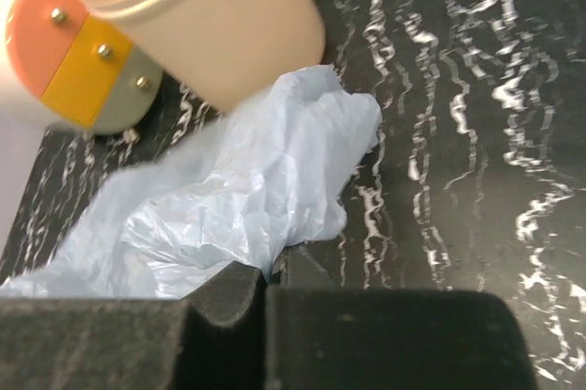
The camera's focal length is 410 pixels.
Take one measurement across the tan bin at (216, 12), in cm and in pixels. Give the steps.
Real size ≈ 25.8 cm
Edge pixels: (123, 32), (324, 32)
Size in the image = 324 - 123 = 201 px
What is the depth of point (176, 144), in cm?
65.5
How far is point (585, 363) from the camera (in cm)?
32.4
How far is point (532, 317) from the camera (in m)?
0.353
